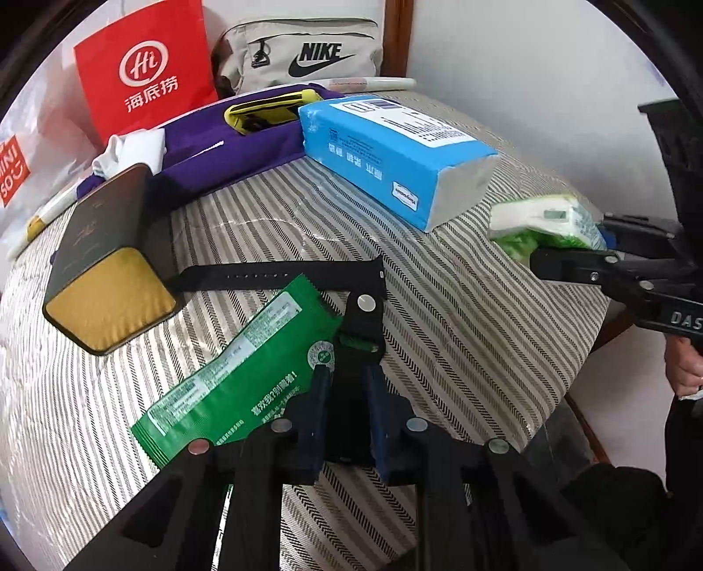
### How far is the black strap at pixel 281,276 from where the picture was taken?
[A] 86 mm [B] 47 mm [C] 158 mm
C

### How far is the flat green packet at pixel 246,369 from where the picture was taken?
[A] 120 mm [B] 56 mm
A

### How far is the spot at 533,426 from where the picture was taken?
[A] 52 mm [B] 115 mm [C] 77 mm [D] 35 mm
B

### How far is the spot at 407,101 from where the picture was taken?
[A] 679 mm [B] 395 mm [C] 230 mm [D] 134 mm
B

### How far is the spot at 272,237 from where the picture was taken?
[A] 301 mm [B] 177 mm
B

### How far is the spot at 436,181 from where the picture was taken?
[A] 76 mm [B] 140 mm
B

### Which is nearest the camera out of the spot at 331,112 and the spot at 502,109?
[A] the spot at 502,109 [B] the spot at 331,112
B

